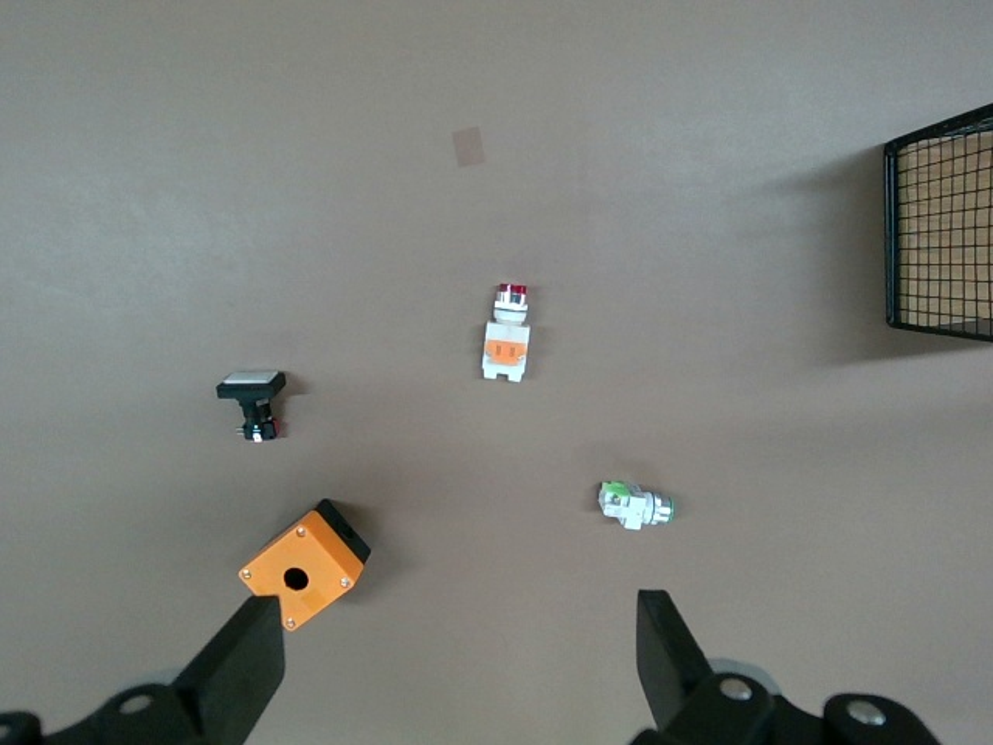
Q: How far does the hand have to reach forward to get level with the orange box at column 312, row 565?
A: Roughly 0.340 meters
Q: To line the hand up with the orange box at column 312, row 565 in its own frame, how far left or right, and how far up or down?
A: Left by 0.152 meters, then down by 0.128 meters
